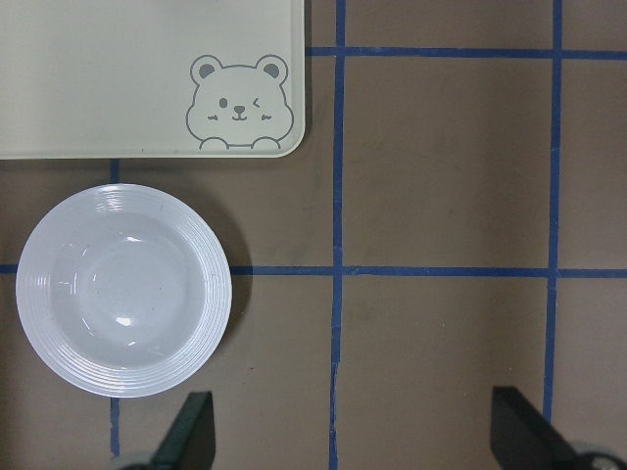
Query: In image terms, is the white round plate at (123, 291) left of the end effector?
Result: yes
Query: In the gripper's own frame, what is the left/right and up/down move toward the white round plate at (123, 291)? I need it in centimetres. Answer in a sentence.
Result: The gripper should go 22.3 centimetres left and 4.2 centimetres down.
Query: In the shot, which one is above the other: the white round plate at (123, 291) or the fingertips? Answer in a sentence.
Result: In the shot, the white round plate at (123, 291) is above the fingertips.
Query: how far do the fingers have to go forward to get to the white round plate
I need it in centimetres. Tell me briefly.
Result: Something like 33.7 centimetres.
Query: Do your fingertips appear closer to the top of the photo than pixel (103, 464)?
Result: Yes.
